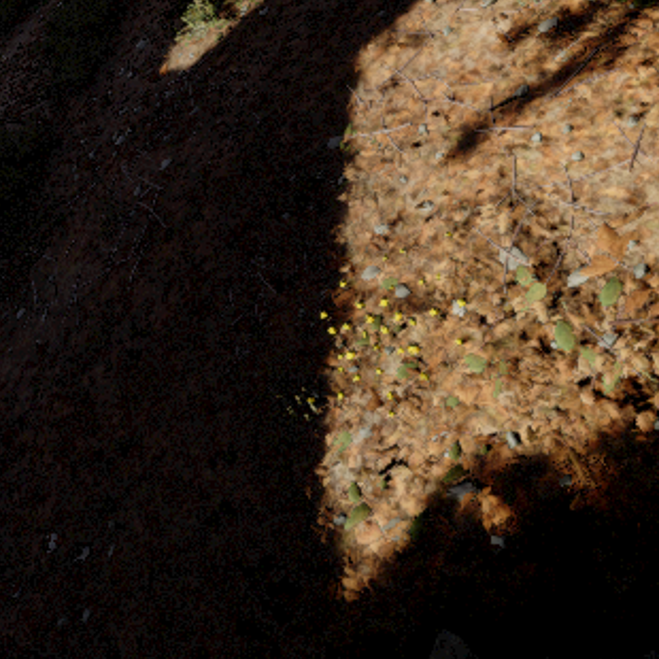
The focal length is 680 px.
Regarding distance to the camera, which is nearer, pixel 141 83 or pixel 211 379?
pixel 211 379

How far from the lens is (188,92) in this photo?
4.87 metres

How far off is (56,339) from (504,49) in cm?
317

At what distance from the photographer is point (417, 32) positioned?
12.4 ft

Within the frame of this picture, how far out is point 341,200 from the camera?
3.51 metres

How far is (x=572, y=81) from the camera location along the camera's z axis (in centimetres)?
308

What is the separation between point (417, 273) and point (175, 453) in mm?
1425

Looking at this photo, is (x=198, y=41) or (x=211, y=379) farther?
(x=198, y=41)

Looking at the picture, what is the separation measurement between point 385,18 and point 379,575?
3.05m

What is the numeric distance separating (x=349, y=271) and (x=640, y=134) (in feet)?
4.34

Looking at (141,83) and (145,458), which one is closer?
(145,458)

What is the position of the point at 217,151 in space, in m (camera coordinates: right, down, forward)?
(-0.73, -1.16, 4.27)

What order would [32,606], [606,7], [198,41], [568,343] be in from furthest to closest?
[198,41], [32,606], [606,7], [568,343]

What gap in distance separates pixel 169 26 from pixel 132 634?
188 inches

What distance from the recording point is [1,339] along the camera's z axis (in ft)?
15.3

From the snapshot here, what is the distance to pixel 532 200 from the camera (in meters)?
2.93

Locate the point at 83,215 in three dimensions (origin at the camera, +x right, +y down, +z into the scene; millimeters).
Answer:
(-1847, -841, 4840)

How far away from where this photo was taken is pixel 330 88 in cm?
398

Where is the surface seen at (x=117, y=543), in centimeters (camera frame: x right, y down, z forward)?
(-100, 97, 327)

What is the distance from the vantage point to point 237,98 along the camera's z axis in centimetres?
447

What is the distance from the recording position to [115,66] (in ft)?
19.1

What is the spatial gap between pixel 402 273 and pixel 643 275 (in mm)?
940

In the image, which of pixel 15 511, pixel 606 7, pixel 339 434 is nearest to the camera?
pixel 339 434
